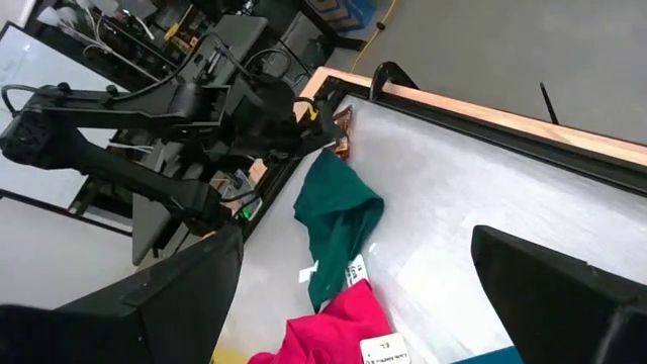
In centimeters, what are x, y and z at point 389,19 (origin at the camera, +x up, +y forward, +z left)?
(121.1, 242.9, -44.1)

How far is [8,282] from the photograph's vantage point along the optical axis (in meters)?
2.748

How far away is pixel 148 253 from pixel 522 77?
5.363ft

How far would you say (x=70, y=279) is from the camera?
9.849ft

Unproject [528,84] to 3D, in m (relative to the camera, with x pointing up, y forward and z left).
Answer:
(0.429, 1.421, -0.862)

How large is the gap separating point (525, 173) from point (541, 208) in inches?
1.81

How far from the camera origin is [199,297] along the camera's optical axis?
7.8 centimetres

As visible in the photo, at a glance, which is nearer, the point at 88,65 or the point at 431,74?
the point at 431,74

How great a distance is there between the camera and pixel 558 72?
135.7 cm

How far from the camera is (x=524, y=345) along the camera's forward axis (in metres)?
0.083

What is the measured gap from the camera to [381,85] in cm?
57.7

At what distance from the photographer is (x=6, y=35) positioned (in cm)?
238.1

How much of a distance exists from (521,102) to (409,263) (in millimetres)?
1305

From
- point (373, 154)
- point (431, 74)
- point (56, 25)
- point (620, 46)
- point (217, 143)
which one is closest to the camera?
point (217, 143)

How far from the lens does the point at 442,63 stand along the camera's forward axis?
6.025 feet

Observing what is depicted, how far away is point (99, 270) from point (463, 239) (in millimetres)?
3723

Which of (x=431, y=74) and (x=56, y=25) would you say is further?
(x=56, y=25)
